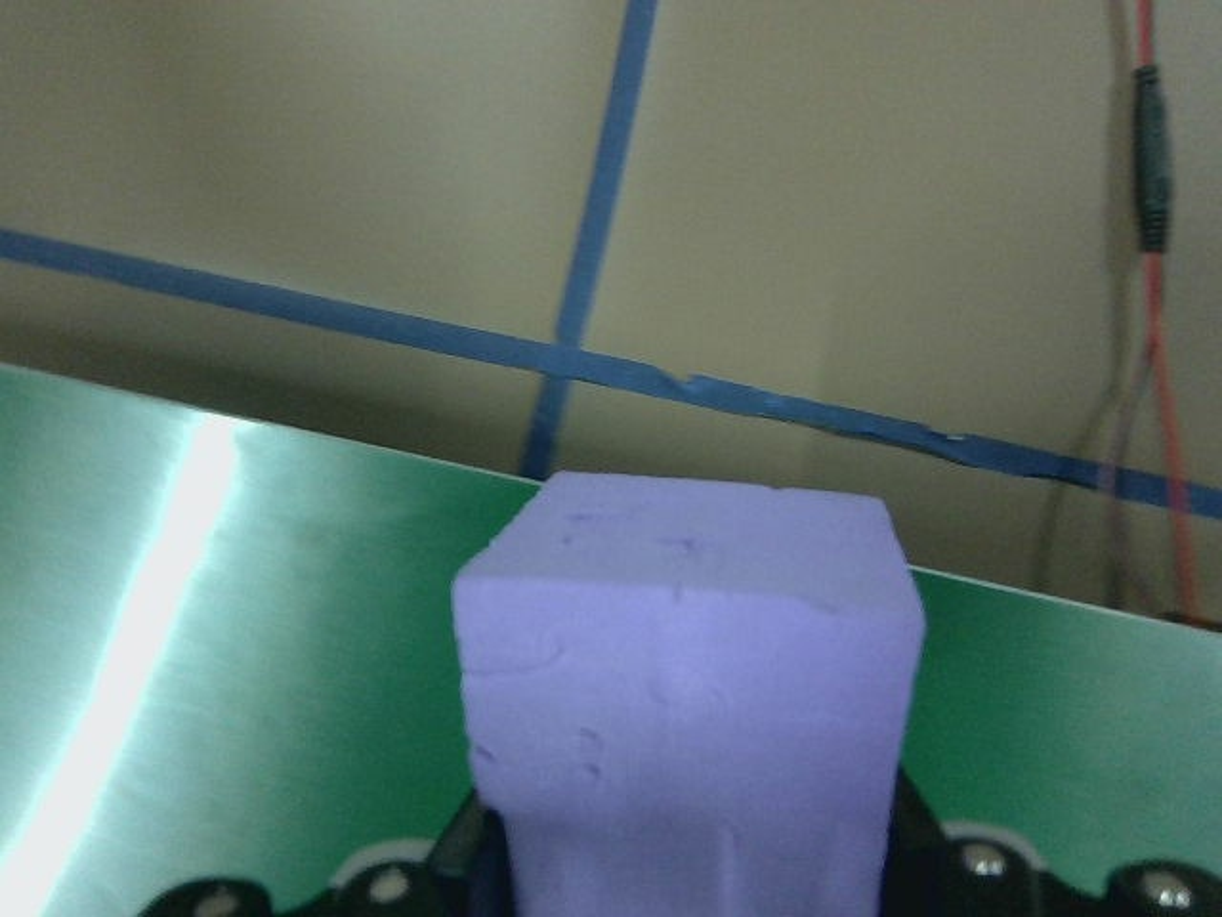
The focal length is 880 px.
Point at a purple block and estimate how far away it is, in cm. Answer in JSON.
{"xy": [690, 709], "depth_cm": 11.3}
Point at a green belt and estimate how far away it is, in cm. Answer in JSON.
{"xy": [231, 650], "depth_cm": 21.9}
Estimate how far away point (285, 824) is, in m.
0.219
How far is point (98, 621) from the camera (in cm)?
21.8
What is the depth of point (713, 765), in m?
0.115
